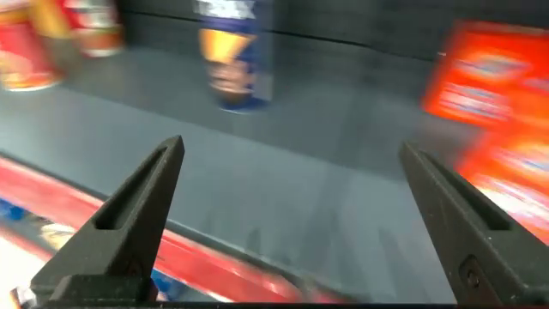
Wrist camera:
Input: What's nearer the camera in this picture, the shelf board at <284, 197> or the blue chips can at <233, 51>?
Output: The shelf board
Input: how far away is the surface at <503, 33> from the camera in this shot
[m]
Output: 0.277 metres
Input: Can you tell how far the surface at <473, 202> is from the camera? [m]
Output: 0.086 metres
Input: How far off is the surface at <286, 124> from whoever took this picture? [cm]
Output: 33.1 centimetres
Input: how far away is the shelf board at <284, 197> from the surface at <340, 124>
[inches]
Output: 4.9 inches
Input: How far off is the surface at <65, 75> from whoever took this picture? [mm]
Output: 423 millimetres
